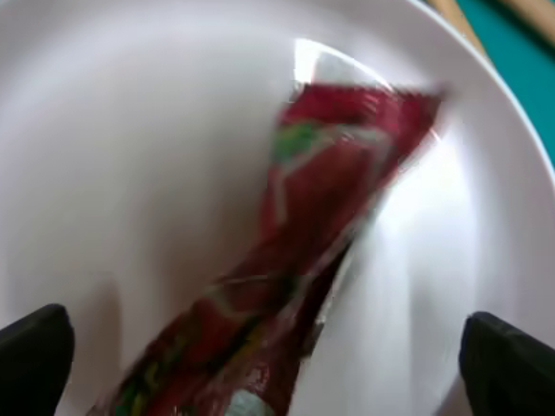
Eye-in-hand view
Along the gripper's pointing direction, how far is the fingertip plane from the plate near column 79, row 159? About 5.1 cm.
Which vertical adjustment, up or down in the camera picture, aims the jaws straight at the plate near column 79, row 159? Looks like up.
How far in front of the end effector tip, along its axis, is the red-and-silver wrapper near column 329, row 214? The red-and-silver wrapper near column 329, row 214 is 2.4 cm ahead.
